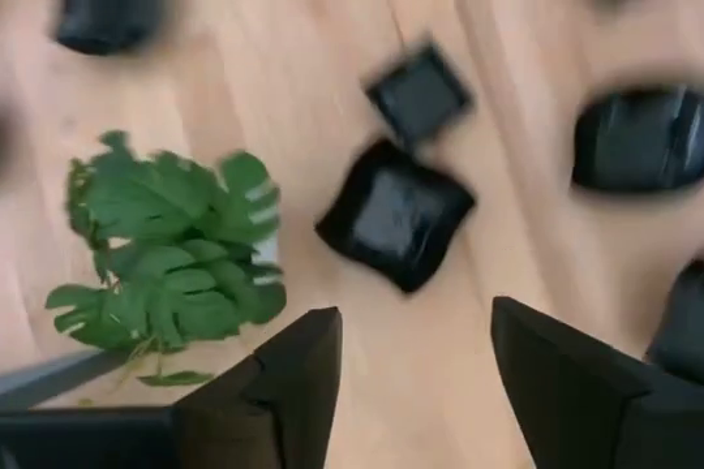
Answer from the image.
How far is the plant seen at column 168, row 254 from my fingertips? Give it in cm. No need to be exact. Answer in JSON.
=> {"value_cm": 14}
